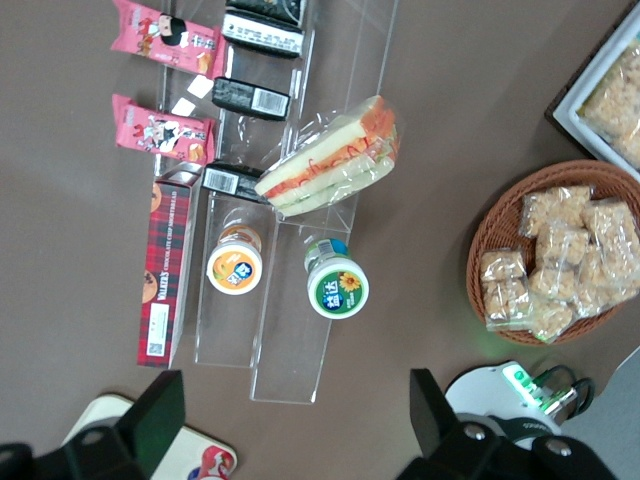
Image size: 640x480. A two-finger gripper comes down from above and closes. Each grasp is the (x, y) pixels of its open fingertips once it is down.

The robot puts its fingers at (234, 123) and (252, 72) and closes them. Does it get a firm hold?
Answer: Yes

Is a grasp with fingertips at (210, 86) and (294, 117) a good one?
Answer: No

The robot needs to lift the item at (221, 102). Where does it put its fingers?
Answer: [[248, 126], [258, 75]]

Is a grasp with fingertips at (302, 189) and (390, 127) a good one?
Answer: No

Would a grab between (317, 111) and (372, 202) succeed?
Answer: Yes

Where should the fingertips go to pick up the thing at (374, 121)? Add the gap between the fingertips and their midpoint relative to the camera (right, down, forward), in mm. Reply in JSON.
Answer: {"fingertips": [[326, 115], [363, 196]], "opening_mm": 72, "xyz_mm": [17, -68, 313]}

